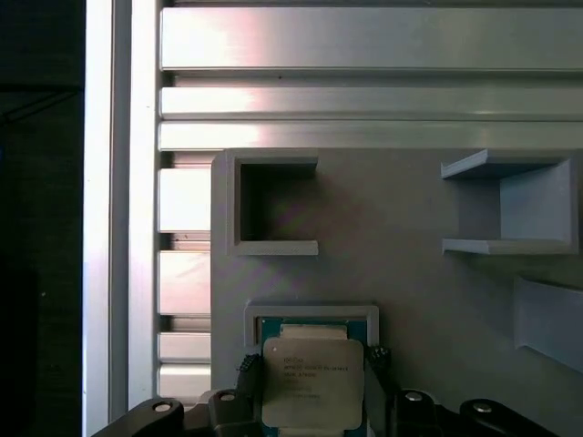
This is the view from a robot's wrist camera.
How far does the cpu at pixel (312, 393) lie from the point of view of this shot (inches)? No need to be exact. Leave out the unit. 6
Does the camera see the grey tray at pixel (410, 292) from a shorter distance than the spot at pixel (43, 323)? yes
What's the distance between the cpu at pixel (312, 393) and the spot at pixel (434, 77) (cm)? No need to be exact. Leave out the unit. 16
